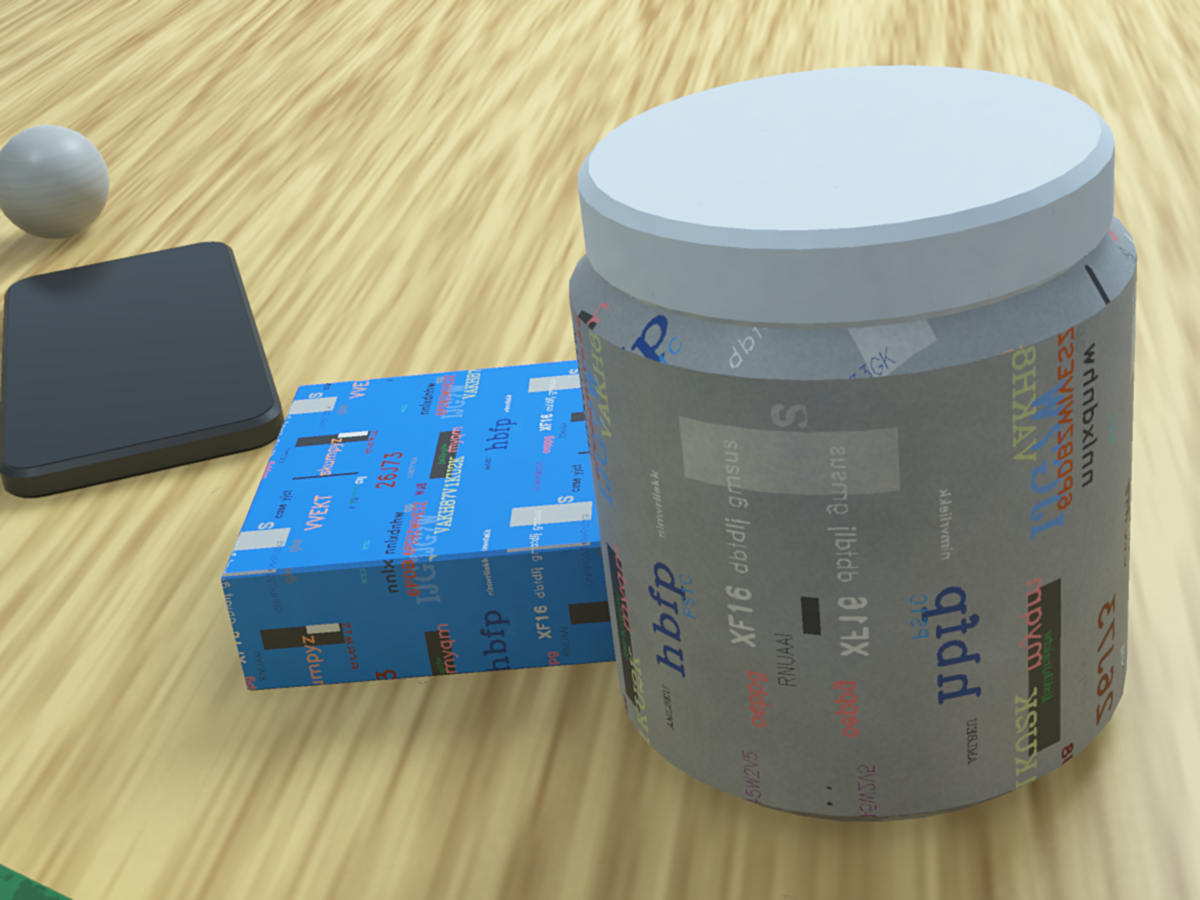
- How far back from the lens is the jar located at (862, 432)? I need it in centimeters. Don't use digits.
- Twenty-five centimetres.
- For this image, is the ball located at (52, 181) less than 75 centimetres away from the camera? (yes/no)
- Yes.
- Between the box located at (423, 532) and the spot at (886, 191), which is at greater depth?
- The box located at (423, 532).
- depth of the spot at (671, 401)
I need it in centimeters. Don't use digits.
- Twenty-six centimetres.
